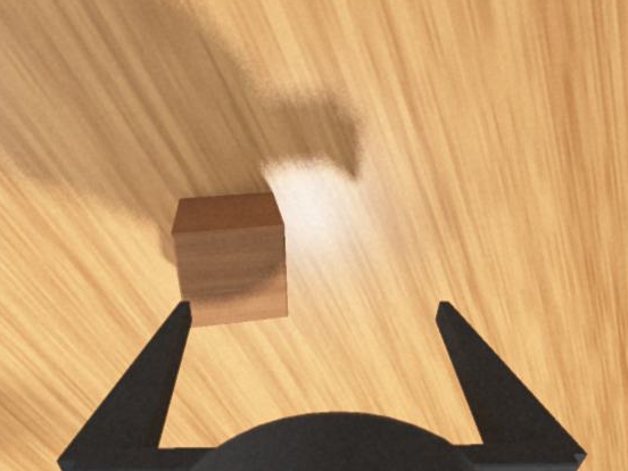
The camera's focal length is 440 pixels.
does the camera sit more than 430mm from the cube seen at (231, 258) no
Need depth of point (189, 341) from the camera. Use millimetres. 247mm
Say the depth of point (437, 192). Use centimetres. 24.0cm
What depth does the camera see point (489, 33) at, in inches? 8.3in
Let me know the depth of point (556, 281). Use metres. 0.282m
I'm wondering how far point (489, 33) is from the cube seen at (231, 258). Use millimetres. 160mm
